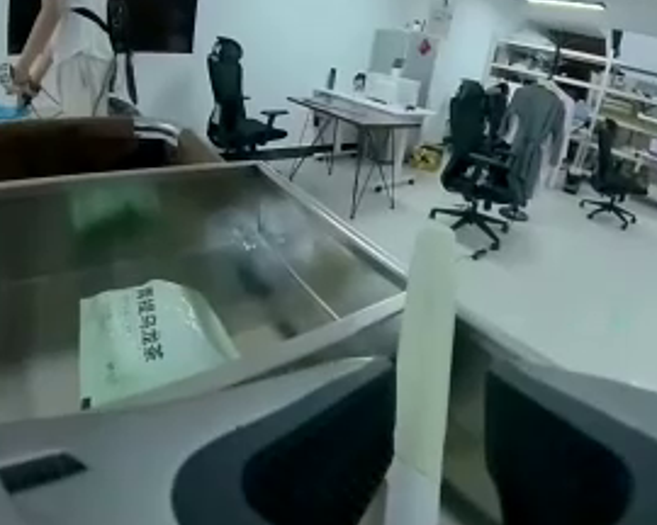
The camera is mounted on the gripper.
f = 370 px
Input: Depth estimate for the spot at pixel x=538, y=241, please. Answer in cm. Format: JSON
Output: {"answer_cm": 264.2}
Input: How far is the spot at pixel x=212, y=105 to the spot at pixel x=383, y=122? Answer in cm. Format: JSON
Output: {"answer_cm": 151.6}
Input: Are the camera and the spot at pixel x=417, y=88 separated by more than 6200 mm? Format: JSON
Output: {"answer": false}
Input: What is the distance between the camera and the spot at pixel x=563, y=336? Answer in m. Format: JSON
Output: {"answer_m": 1.815}
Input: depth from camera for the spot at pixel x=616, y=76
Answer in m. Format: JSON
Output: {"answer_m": 3.114}
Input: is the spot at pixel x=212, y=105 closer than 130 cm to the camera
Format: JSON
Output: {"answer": false}
